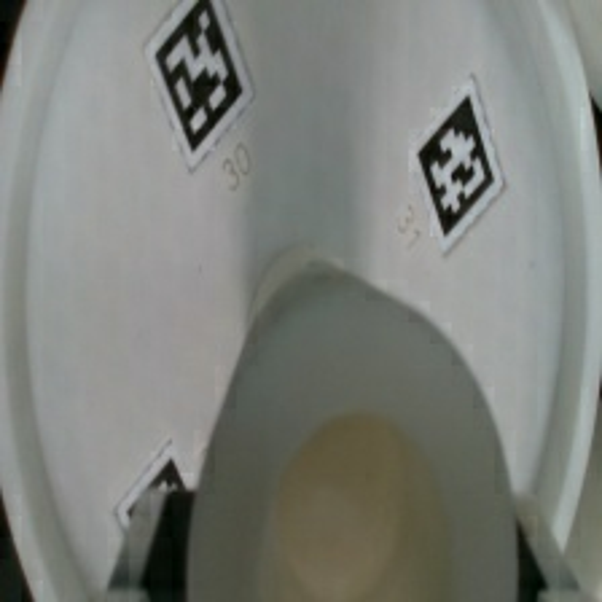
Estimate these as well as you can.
> How much is the distance from the disc at (x=135, y=296) to the point at (x=47, y=517) in centimeters? Round it. Just the number.
5
> what is distance of the point at (x=44, y=442) to the camera
Answer in centimeters. Round it. Just the number.
14
> Which is nearer to the camera, would you say: the disc at (x=135, y=296) or the point at (x=299, y=412)?
point at (x=299, y=412)
> Could you check if the point at (x=549, y=487) is closer to the camera than 40 centimeters? Reply YES or NO.
YES
> Depth to the point at (x=184, y=471), please. Answer in centimeters. Round it. Just the number.
15
> Please estimate how far the point at (x=184, y=471) lies from the point at (x=348, y=184). Answer in centimeters. Round it. Just the number.
8
> How far back from the lens is the point at (x=307, y=111) in centimeters? Round it. Just the number.
14
